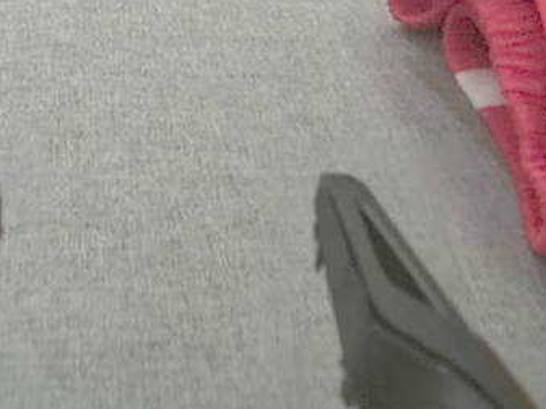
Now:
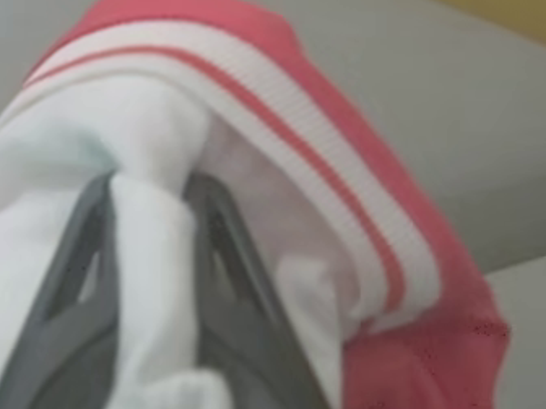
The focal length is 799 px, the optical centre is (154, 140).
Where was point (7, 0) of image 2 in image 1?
out of view
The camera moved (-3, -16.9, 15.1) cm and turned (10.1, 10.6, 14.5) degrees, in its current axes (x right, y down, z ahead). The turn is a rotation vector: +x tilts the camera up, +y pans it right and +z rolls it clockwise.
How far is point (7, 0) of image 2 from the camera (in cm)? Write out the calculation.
Same point in image 1: out of view, so can't triangulate
Depth ≈ 87.7 cm
